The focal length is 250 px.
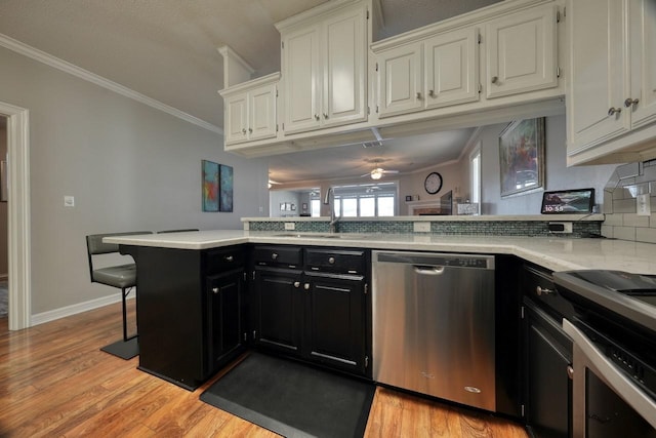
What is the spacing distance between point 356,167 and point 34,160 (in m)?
5.87

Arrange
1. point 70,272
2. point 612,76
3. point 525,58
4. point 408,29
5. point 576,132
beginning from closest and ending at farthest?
1. point 612,76
2. point 576,132
3. point 525,58
4. point 408,29
5. point 70,272

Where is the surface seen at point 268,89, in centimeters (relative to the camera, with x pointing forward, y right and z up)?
(209, -51, 109)

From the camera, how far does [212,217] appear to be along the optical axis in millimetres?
4230

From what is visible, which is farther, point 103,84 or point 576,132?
point 103,84

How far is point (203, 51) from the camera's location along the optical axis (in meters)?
2.34

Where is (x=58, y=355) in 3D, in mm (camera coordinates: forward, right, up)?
(1832, -2000, -1013)

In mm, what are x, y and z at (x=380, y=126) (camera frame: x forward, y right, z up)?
(1735, 372, 650)

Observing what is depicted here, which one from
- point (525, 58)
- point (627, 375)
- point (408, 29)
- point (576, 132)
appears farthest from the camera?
point (408, 29)

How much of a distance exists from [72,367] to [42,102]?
8.13ft

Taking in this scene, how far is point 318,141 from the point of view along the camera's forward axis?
2.07 meters

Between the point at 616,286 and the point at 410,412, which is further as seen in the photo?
the point at 410,412

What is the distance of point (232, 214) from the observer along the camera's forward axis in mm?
4629

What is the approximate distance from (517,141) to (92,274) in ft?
13.1

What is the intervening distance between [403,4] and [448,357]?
2.35 m

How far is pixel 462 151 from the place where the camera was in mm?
5328

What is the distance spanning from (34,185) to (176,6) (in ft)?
6.98

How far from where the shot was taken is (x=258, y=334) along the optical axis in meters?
1.74

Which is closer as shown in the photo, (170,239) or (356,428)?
(356,428)

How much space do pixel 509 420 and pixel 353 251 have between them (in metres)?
1.14

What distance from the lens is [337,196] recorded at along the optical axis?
375 inches

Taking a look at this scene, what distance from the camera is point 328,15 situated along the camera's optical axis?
5.99ft

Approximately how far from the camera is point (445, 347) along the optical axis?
1269mm
